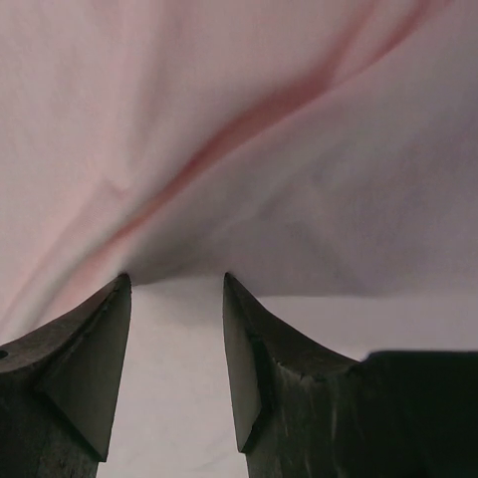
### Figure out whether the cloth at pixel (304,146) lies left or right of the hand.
right

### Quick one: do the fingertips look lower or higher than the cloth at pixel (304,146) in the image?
lower

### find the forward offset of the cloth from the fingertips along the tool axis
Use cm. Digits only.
1.0

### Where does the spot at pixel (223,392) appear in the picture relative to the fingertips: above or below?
below

